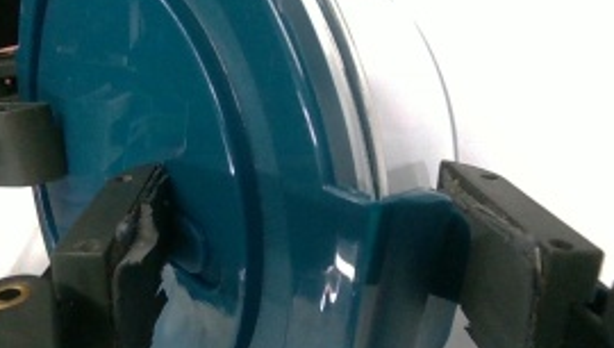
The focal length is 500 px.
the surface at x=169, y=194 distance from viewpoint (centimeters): 10
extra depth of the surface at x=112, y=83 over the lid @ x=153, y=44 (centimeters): 2
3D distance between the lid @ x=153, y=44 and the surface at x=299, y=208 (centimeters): 5
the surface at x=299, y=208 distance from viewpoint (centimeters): 8
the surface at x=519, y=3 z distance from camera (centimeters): 16
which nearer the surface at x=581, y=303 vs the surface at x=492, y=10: surface at x=581, y=303
